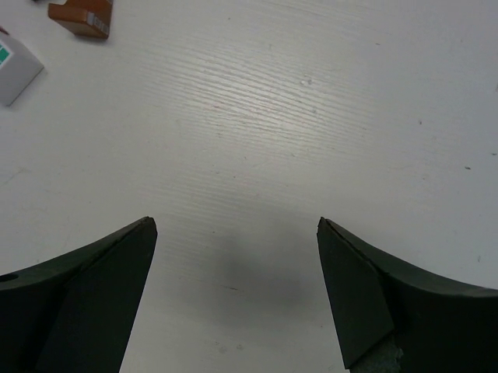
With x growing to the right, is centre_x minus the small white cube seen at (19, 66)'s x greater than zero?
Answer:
Yes
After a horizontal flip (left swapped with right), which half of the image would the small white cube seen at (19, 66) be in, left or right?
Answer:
Right
